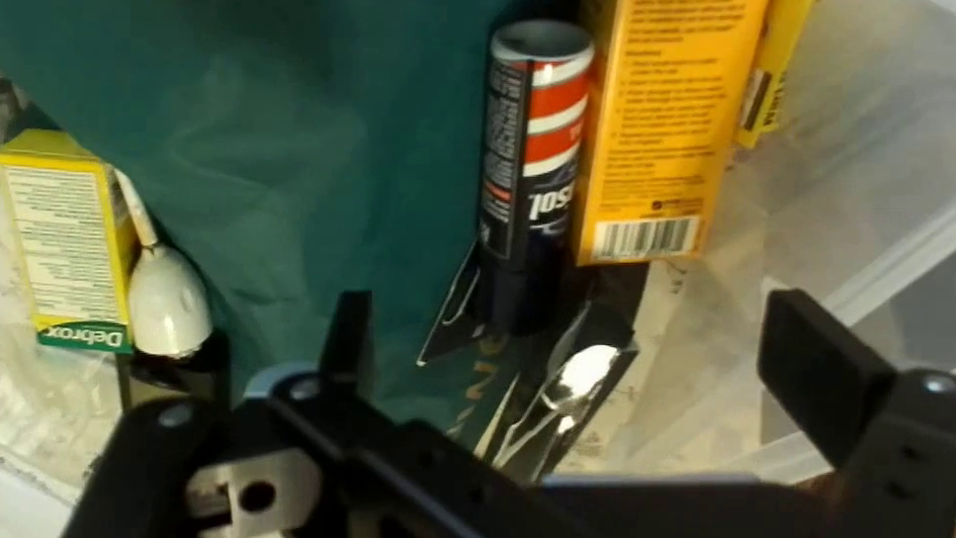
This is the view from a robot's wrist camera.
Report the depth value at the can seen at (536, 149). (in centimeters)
I'd estimate 25.7 centimeters.

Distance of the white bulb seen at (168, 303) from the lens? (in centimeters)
Roughly 32.5 centimeters.

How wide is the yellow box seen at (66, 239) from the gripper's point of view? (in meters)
Probably around 0.052 meters.

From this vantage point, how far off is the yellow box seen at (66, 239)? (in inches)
The camera is 12.4 inches from the yellow box seen at (66, 239).

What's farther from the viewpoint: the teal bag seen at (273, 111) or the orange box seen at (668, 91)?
The orange box is further.

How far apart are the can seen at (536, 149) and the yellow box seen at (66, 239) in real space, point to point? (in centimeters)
My estimate is 20.7 centimeters.

